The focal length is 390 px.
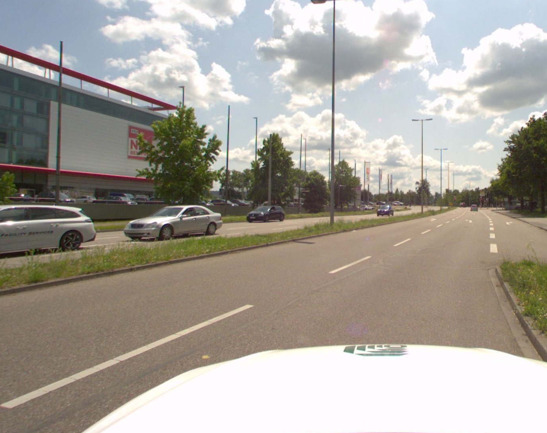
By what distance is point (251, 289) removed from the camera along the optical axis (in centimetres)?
703

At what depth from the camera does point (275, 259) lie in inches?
410

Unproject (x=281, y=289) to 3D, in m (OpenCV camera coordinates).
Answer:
(0.20, 1.24, 6.89)

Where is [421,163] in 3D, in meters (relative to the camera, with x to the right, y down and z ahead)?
(18.58, -6.48, 45.63)

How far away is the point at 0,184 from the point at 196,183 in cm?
1400

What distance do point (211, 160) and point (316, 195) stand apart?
1030 inches

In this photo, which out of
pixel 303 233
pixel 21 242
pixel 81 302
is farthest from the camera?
pixel 303 233

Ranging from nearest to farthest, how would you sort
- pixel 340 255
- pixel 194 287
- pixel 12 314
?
pixel 12 314 < pixel 194 287 < pixel 340 255

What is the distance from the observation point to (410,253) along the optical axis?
37.8 feet

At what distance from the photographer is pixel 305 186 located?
2461 inches

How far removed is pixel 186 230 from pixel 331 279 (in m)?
11.3

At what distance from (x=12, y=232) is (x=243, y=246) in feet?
19.8

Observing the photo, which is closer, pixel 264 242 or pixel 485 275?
pixel 485 275

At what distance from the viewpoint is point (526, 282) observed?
19.0 ft

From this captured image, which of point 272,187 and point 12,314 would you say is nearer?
point 12,314

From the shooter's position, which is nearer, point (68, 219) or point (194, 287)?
point (194, 287)

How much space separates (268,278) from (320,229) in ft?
34.8

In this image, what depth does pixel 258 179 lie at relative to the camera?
50.1m

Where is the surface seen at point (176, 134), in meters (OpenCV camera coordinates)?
(-8.47, -7.56, 39.14)

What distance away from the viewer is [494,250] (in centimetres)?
1189

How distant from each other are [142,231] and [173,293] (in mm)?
10506

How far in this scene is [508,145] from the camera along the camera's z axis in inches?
1946

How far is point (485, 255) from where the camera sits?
10792mm
